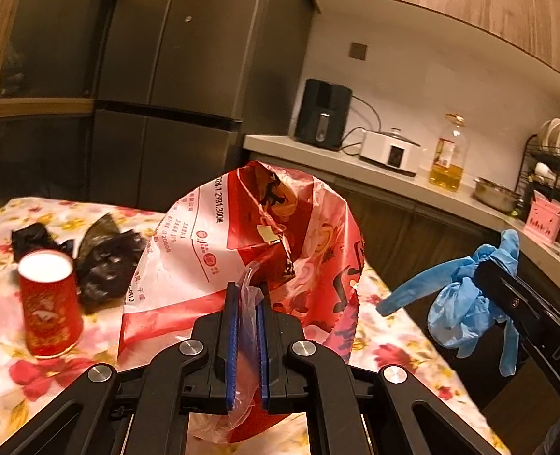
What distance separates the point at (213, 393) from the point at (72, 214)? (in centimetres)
54.1 centimetres
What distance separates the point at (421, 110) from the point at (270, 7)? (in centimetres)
91.9 centimetres
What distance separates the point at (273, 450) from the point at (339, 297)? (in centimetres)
18.1 centimetres
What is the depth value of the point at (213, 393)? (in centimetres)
6.1 centimetres
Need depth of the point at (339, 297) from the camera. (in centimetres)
12.3 centimetres
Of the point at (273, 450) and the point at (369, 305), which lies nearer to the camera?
The point at (273, 450)
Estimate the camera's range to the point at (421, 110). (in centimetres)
131.3 centimetres
